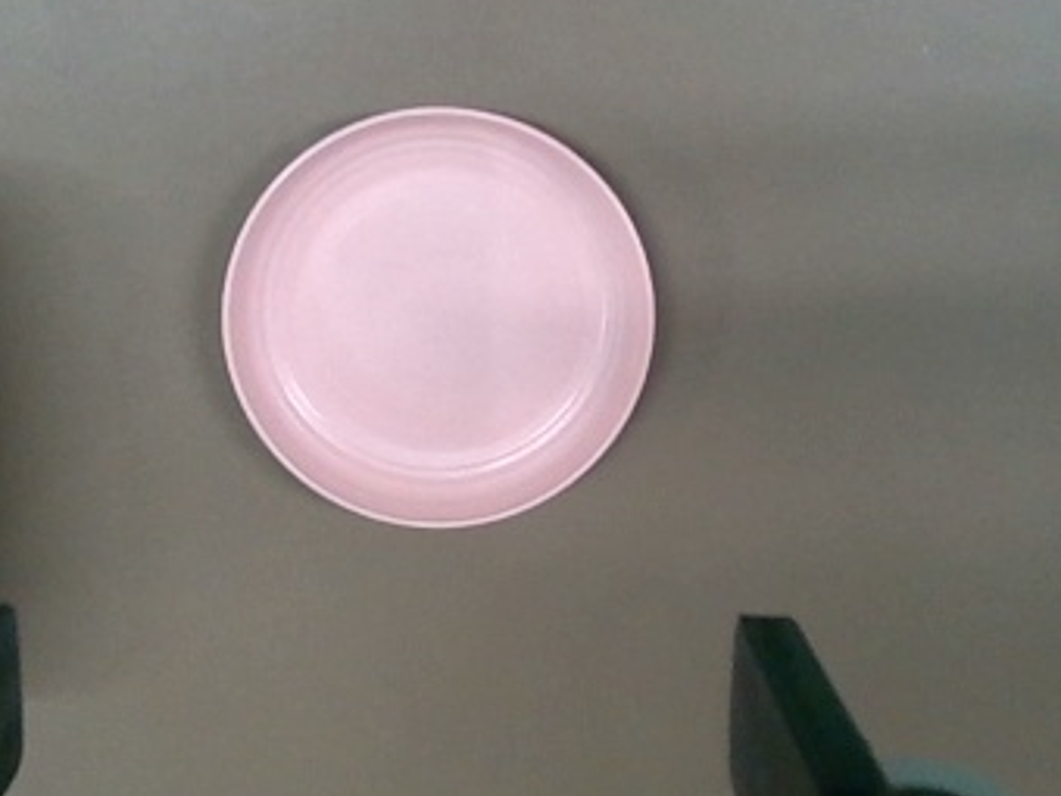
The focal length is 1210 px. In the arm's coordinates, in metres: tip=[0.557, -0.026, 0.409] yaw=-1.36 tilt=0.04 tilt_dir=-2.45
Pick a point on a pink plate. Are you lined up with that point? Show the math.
Pink plate: pixel (435, 285)
Going straight down, the gripper lands at: (418, 249)
Gap right in the picture ≈ 0.008 m
Gap up in the picture ≈ -0.017 m
Picture right, in the arm's axes = (cos(yaw), sin(yaw)) = (cos(-1.36), sin(-1.36)) = (0.209, -0.978)
Picture up, in the arm's axes = (-sin(yaw), cos(yaw)) = (0.978, 0.209)
Move = gap right × picture right + gap up × picture up = 0.008 × (0.209, -0.978) + (-0.017) × (0.978, 0.209) = (-0.015, -0.011) m
Target = tip + move = (0.557, -0.026) + (-0.015, -0.011) = (0.542, -0.037) m
Length of the move = √((-0.015)² + (-0.011)²) = 0.019 m
Lined up (within 0.02 m)? 0.019 < 0.02, so yes
